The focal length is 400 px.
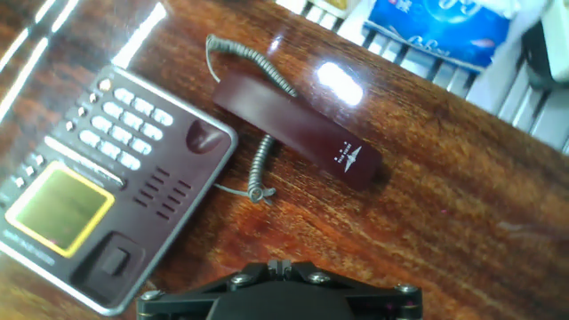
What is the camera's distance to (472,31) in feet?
1.324

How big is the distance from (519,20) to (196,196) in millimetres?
393

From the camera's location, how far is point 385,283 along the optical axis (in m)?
0.413

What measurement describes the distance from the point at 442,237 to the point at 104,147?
0.353 metres

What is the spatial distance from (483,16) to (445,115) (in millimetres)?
103

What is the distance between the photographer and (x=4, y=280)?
417mm

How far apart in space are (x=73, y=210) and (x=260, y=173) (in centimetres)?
17.8

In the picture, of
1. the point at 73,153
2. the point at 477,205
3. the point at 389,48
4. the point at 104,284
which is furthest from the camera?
the point at 389,48

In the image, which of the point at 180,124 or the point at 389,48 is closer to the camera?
the point at 180,124

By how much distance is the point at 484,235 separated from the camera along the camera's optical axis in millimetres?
418

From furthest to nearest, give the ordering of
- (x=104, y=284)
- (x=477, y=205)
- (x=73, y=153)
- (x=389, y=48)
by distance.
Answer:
(x=389, y=48) → (x=477, y=205) → (x=73, y=153) → (x=104, y=284)

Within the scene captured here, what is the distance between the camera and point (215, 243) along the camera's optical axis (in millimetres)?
422

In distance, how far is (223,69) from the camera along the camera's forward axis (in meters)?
0.449

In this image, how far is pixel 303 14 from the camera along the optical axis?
45.7 cm

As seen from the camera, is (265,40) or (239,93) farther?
(265,40)

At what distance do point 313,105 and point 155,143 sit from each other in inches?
6.72

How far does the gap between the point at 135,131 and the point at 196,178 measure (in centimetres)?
7.8

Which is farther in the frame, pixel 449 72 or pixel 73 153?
pixel 449 72

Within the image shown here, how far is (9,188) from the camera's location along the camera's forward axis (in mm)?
374

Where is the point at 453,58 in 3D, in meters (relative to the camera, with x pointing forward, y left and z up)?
(0.422, -0.174, 0.103)

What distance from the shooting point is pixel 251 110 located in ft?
1.352

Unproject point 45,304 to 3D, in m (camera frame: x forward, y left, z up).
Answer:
(0.412, 0.247, -0.152)

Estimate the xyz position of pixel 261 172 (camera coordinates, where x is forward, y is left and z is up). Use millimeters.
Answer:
(419, 27, -17)
